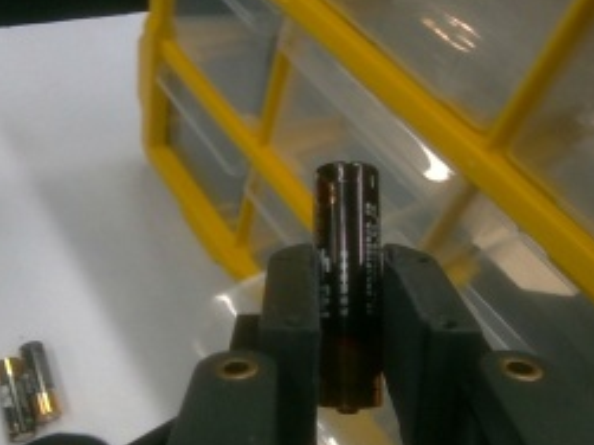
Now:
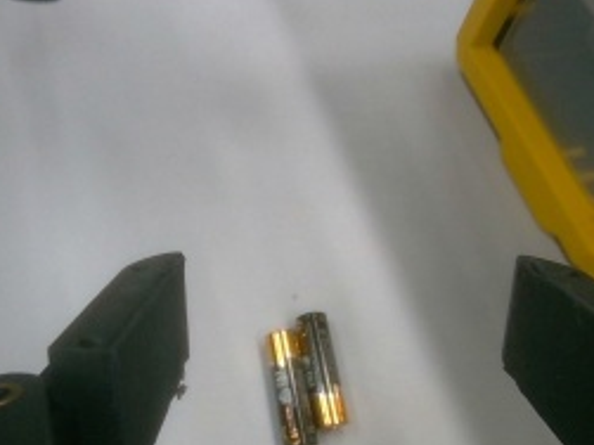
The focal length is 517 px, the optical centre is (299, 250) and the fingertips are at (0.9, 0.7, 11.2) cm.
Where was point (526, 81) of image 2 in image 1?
[188, 165]
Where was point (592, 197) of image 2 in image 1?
[234, 233]
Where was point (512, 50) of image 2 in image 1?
[179, 146]
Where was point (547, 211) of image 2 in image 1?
[211, 247]
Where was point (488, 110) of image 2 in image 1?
[169, 188]
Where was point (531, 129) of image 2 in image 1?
[194, 196]
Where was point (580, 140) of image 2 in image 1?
[227, 199]
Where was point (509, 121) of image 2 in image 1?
[180, 193]
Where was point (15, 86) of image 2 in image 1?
out of view
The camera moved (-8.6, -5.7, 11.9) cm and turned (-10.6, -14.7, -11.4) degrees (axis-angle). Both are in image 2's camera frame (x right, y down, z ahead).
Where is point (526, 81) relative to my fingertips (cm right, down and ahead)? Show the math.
In image 1: (188, 165)
Lens distortion: small
Corrected for the turn = (188, 165) rotated by (10.6, 14.7, 11.4) degrees = (349, 57)
Shift in x = 349 - 526 = -177 px
Pixels from centre = 349 - 299 = 50 px
Depth = (focal length * move right - pixels from centre * move ahead) / shift = (517 * (-8.6) - 50 * 11.9) / (-177) = (-4446.2 - 595) / (-177) = -5041.2 / (-177) = 28.5 cm
Right of the camera = (x - centre x) * depth / focal length = (526 - 299) * 28.5 / 517 = 12.5 cm
Down from the camera = (y - centre y) * depth / focal length = (81 - 250) * 28.5 / 517 = -9.3 cm
From the fingertips = (right, down, depth) - fingertips = (12.5, -9.3, 28.5) - (0.9, 0.7, 11.2) = (11.6, -10.0, 17.3) cm
Between the fingers? no
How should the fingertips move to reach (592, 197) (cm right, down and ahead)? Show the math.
In image 1: (234, 233)
Lens distortion: small
Corrected for the turn = (234, 233) rotated by (10.6, 14.7, 11.4) degrees = (382, 136)
Shift in x = 382 - 592 = -210 px
Pixels from centre = 382 - 299 = 83 px
Depth = (focal length * move right - pixels from centre * move ahead) / shift = (517 * (-8.6) - 83 * 11.9) / (-210) = (-4446.2 - 987.7) / (-210) = -5433.9 / (-210) = 25.9 cm
Right of the camera = (x - centre x) * depth / focal length = (592 - 299) * 25.9 / 517 = 14.7 cm
Down from the camera = (y - centre y) * depth / focal length = (197 - 250) * 25.9 / 517 = -2.7 cm
From the fingertips = (right, down, depth) - fingertips = (14.7, -2.7, 25.9) - (0.9, 0.7, 11.2) = (13.8, -3.4, 14.7) cm
Between the fingers? no
